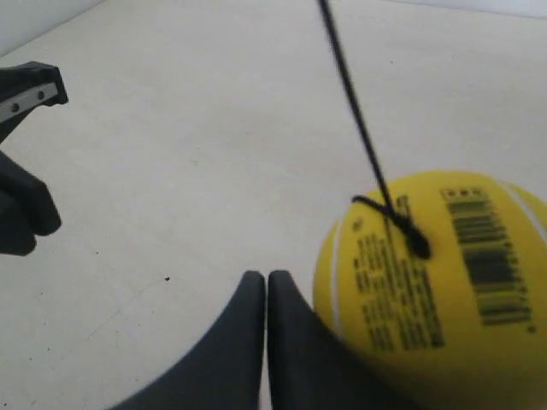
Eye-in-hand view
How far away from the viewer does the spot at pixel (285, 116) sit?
46.5 centimeters or so.

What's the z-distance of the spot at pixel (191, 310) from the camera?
31.3 centimeters, roughly.

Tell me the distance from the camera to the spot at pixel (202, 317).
30.7 centimeters, roughly.

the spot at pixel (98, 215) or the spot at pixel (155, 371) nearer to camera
Going with the spot at pixel (155, 371).

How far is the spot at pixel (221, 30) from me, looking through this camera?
Close to 67.1 centimeters.

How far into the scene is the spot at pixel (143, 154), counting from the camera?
I'd say 46.9 centimeters.

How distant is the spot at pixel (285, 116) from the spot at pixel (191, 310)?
Best guess: 24.0 centimeters.

